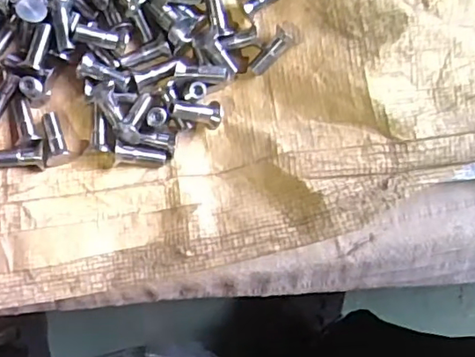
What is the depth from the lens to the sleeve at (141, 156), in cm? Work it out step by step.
Opposite edges: (114, 154), (167, 157)
Physical size parallel to the image plane ≈ 3.5 cm
Size in pixels = √((167 − 114)² + (157 − 154)²) = 53 px
Focal length ≈ 540 px
Distance from the camera = focal length × physical size ÷ size in pixels = 540 × 3.5 ÷ 53 = 35.7 cm
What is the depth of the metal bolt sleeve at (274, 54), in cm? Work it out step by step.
Opposite edges: (288, 32), (255, 75)
Physical size parallel to the image plane ≈ 3.8 cm
Size in pixels = √((288 − 255)² + (75 − 32)²) = 54 px
Distance from the camera = focal length × physical size ÷ size in pixels = 540 × 3.8 ÷ 54 = 38.0 cm
